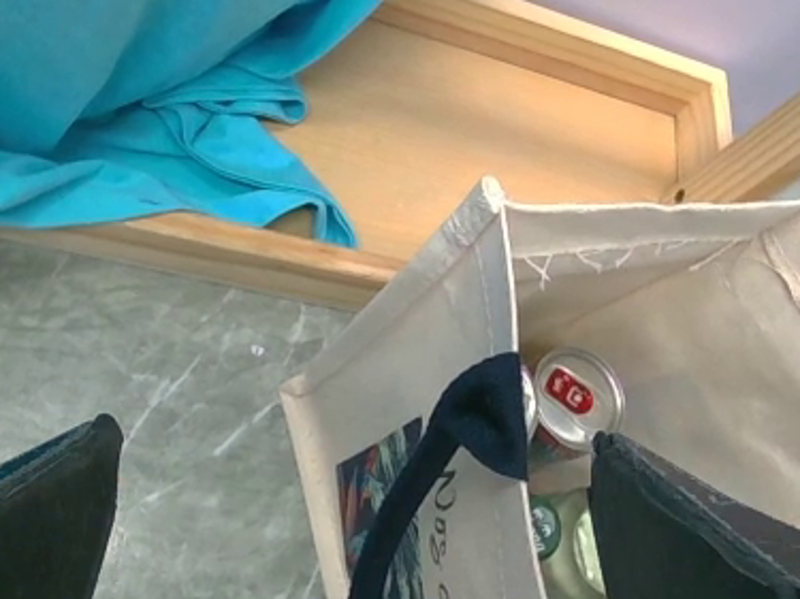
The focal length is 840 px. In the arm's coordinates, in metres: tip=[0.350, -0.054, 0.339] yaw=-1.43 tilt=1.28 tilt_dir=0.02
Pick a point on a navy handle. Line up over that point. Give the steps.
Navy handle: at (481, 416)
Going straight down, the gripper lands at: (153, 596)
Offset right in the image ~ 0.063 m
Offset up in the image ~ 0.032 m
Image right, in the arm's axes = (cos(yaw), sin(yaw)) = (cos(-1.43), sin(-1.43)) = (0.140, -0.990)
Image up, in the arm's axes = (-sin(yaw), cos(yaw)) = (0.990, 0.140)
Move = offset right * image right + offset up * image up = 0.063 * (0.140, -0.990) + 0.032 * (0.990, 0.140) = (0.041, -0.058) m
Target = tip + move = (0.350, -0.054) + (0.041, -0.058) = (0.391, -0.112) m
Length of the move = sqrt(0.041**2 + (-0.058)**2) = 0.071 m
Already lined up (within 0.02 m)? 0.071 >= 0.02, so no
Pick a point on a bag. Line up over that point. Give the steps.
Bag: at (769, 367)
Going straight down, the gripper lands at: (153, 596)
Offset right in the image ~ 0.216 m
Offset up in the image ~ 0.083 m
Image right, in the arm's axes = (cos(yaw), sin(yaw)) = (cos(-1.43), sin(-1.43)) = (0.140, -0.990)
Image up, in the arm's axes = (-sin(yaw), cos(yaw)) = (0.990, 0.140)
Move = offset right * image right + offset up * image up = 0.216 * (0.140, -0.990) + 0.083 * (0.990, 0.140) = (0.112, -0.202) m
Target = tip + move = (0.350, -0.054) + (0.112, -0.202) = (0.462, -0.256) m
Length of the move = sqrt(0.112**2 + (-0.202)**2) = 0.231 m
Already lined up (within 0.02 m)? 0.231 >= 0.02, so no
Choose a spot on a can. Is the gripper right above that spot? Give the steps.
Can: at (581, 395)
Going straight down, the gripper lands at: (153, 596)
Offset right in the image ~ 0.175 m
Offset up in the image ~ 0.089 m
Image right, in the arm's axes = (cos(yaw), sin(yaw)) = (cos(-1.43), sin(-1.43)) = (0.140, -0.990)
Image up, in the arm's axes = (-sin(yaw), cos(yaw)) = (0.990, 0.140)
Move = offset right * image right + offset up * image up = 0.175 * (0.140, -0.990) + 0.089 * (0.990, 0.140) = (0.113, -0.161) m
Target = tip + move = (0.350, -0.054) + (0.113, -0.161) = (0.463, -0.215) m
Length of the move = sqrt(0.113**2 + (-0.161)**2) = 0.197 m
Lined up (within 0.02 m)? 0.197 >= 0.02, so no
